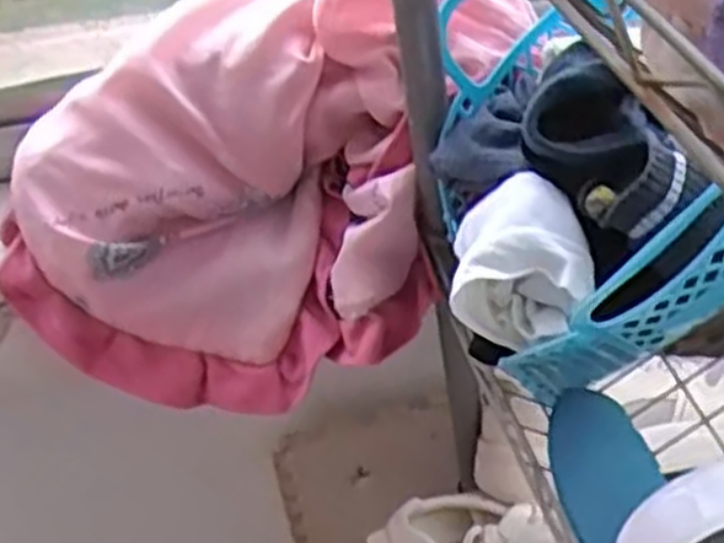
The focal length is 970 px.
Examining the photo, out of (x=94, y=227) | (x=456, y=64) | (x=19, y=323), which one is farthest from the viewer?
(x=19, y=323)

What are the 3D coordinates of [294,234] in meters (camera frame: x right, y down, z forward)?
(-0.047, -0.026, 0.675)

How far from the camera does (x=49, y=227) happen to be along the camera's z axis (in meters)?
0.637

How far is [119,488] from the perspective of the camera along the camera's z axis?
1.023m

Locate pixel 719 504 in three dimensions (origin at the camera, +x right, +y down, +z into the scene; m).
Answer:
(0.164, 0.107, 0.440)

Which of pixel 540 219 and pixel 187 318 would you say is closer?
pixel 540 219

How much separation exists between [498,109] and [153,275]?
0.259 meters

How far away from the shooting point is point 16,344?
724 millimetres

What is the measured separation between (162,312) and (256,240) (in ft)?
0.269

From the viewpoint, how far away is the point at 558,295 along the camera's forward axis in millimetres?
490

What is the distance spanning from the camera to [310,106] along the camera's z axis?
24.83 inches

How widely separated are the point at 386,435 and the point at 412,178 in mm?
501

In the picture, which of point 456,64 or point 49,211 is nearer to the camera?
point 456,64

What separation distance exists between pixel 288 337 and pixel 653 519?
29.6 centimetres

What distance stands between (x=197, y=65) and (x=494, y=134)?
211 millimetres

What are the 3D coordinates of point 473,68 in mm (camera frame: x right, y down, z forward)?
(69, -125, 592)

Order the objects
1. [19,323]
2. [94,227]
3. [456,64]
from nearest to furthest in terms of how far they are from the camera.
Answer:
[456,64] < [94,227] < [19,323]

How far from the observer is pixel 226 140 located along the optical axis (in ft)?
2.138

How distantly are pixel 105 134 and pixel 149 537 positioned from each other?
2.103 ft

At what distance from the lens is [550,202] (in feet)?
1.618

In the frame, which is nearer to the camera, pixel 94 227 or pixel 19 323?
pixel 94 227

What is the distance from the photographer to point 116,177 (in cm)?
63.0

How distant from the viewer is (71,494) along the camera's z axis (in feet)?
3.279
